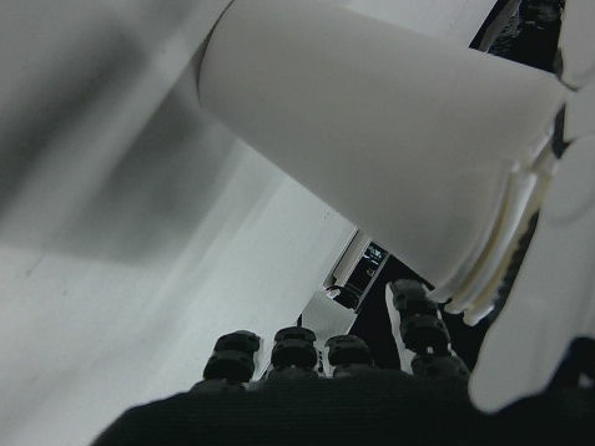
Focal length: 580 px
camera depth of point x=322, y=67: 0.160 meters
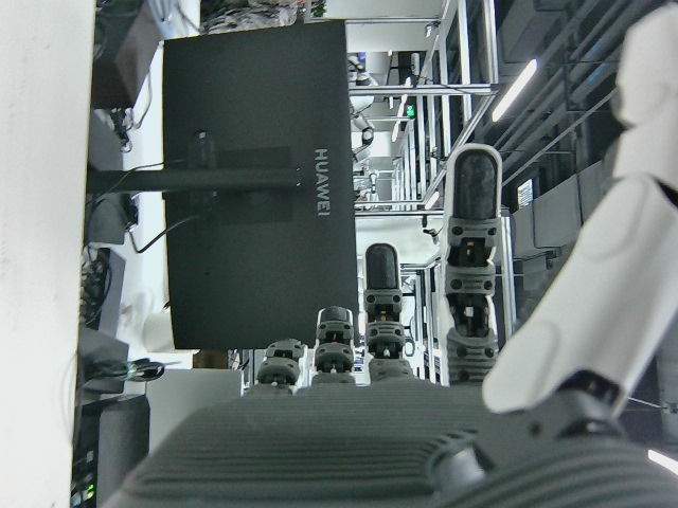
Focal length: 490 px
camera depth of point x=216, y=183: 0.712 meters
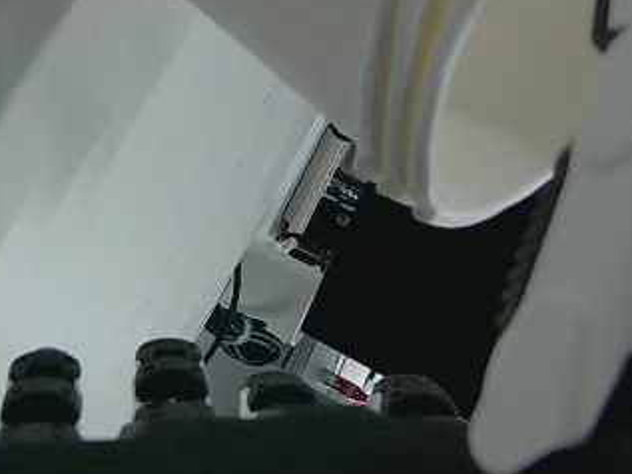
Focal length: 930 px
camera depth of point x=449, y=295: 0.793 meters
